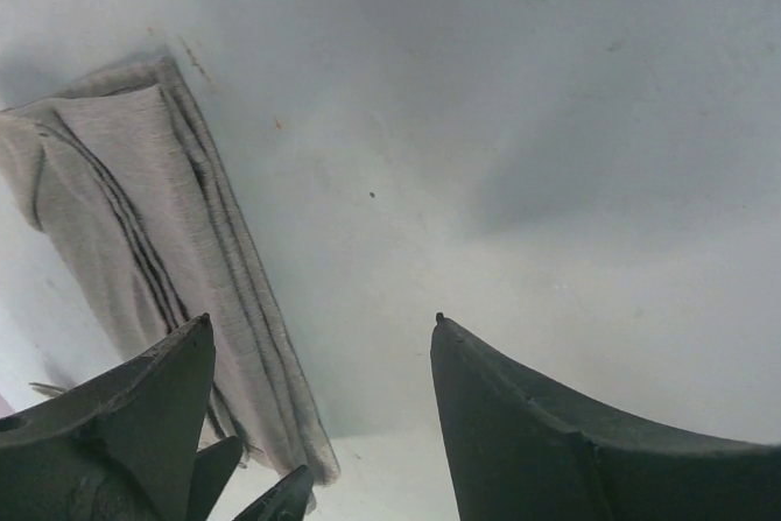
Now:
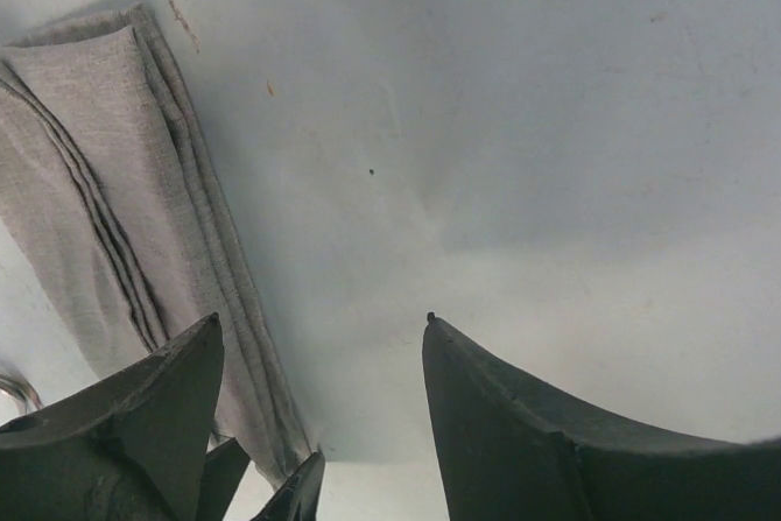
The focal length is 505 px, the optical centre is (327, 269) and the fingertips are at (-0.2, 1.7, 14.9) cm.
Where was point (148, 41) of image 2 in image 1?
[172, 91]
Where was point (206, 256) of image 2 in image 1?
[230, 284]
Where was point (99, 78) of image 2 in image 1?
[133, 129]
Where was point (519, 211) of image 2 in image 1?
[508, 227]
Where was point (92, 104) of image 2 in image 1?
[128, 150]
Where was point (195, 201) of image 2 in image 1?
[219, 233]
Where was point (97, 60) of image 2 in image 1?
[130, 113]
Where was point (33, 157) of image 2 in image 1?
[79, 193]
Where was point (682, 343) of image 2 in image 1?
[677, 350]
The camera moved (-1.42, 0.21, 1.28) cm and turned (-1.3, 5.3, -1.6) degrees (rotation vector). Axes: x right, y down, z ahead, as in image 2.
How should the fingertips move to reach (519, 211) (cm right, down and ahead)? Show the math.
In image 1: (508, 227)
Lens distortion: small
Without the rotation = (508, 227) rotated by (1.3, -5.3, 1.6) degrees = (458, 221)
Parallax in x = 458 - 519 = -61 px
Pixels from centre = 458 - 327 = 131 px
Depth = (focal length * move right - pixels from centre * move ahead) / parallax = (505 * (-1.42) - 131 * 1.28) / (-61) = (-717.1 - 167.68) / (-61) = -884.78 / (-61) = 14.5 cm
Right of the camera = (x - centre x) * depth / focal length = (519 - 327) * 14.5 / 505 = 5.5 cm
Down from the camera = (y - centre y) * depth / focal length = (211 - 269) * 14.5 / 505 = -1.7 cm
From the fingertips = (right, down, depth) - fingertips = (5.5, -1.7, 14.5) - (-0.2, 1.7, 14.9) = (5.7, -3.4, -0.4) cm
Between the fingers? no
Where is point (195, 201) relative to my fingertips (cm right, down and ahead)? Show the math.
In image 1: (219, 233)
Lens distortion: small
Without the rotation = (219, 233) rotated by (1.3, -5.3, 1.6) degrees = (170, 217)
Parallax in x = 170 - 195 = -25 px
Pixels from centre = 170 - 327 = -157 px
Depth = (focal length * move right - pixels from centre * move ahead) / parallax = (505 * (-1.42) - (-157) * 1.28) / (-25) = (-717.1 - (-200.96)) / (-25) = -516.14 / (-25) = 20.6 cm
Right of the camera = (x - centre x) * depth / focal length = (195 - 327) * 20.6 / 505 = -5.4 cm
Down from the camera = (y - centre y) * depth / focal length = (201 - 269) * 20.6 / 505 = -2.8 cm
From the fingertips = (right, down, depth) - fingertips = (-5.4, -2.8, 20.6) - (-0.2, 1.7, 14.9) = (-5.2, -4.5, 5.7) cm
Between the fingers? no
